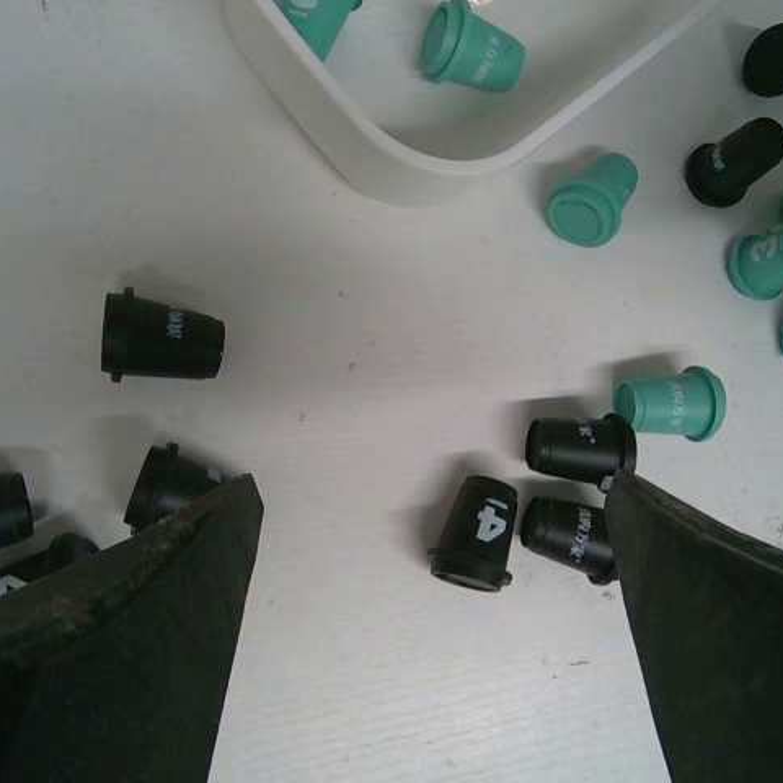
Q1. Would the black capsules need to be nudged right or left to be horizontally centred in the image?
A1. right

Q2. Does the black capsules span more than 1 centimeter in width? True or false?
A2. true

